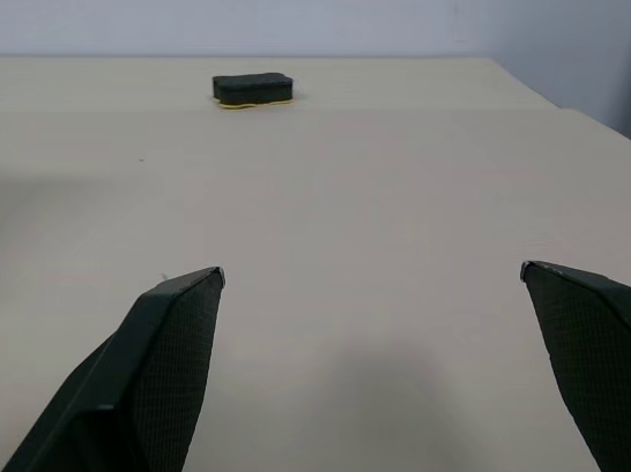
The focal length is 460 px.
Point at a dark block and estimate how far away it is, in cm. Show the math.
Position in the image: (252, 88)
Edges: (213, 92), (292, 88)
Size in pixels = √((292 - 213)² + (92 - 88)²) = 79 px
True size ≈ 7.2 cm
Distance from the camera = focal length · true size / size in pixels = 460 · 7.2 / 79 = 41.9 cm
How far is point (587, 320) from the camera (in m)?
0.078
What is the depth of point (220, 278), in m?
0.103
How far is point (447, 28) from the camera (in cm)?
56.2
